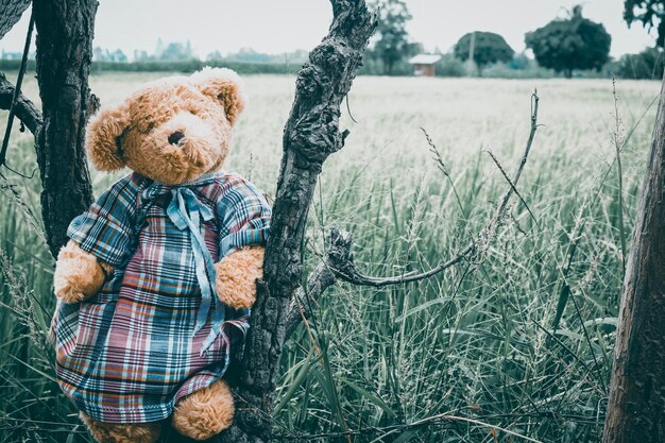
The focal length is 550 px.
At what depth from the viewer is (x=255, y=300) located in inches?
34.2

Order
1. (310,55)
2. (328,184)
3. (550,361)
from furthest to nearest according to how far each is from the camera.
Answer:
(328,184) → (550,361) → (310,55)

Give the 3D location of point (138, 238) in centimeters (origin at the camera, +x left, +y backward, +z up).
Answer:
(34, -97, -3)

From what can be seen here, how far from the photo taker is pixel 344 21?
29.4 inches

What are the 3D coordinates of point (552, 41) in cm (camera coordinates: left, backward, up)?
(-911, -2275, 742)

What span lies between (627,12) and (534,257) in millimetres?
997

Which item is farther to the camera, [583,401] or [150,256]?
[583,401]

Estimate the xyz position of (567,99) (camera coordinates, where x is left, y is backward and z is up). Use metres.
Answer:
(-3.68, -8.62, 1.91)

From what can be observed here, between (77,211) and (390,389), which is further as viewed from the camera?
(390,389)

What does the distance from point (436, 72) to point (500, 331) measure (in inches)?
1054

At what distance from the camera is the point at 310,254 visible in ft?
5.81

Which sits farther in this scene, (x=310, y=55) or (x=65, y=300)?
(x=65, y=300)

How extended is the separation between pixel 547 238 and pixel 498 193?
1.90ft

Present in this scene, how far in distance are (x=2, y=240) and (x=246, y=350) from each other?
1566 mm

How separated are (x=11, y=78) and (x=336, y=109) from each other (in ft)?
22.4

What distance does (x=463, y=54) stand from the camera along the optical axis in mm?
22344

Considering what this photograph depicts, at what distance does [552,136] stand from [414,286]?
2781 millimetres

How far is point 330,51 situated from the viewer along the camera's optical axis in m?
0.73

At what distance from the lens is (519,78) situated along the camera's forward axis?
17938 millimetres

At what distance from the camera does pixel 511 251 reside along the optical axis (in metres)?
1.64

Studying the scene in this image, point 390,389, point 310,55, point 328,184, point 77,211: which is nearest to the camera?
point 310,55

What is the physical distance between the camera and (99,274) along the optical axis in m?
0.93

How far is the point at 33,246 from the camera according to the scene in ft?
6.79
